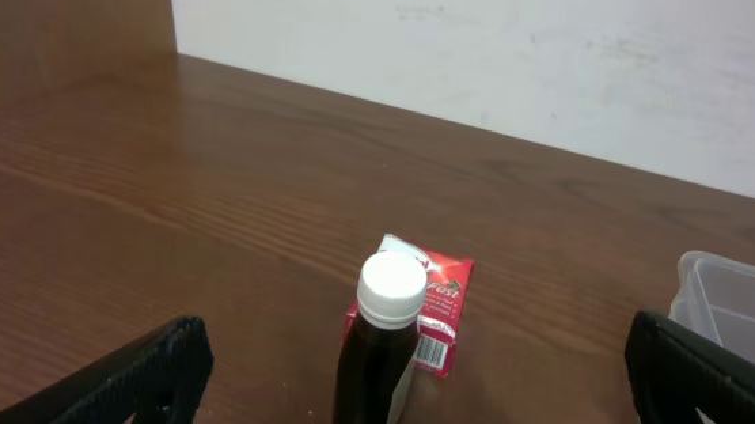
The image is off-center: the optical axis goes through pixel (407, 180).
Estimate the camera-relative 3D coordinates of the dark bottle. Units: inches. Axes: x forward, y left, z up. -> [7.7, 0.6, -3.2]
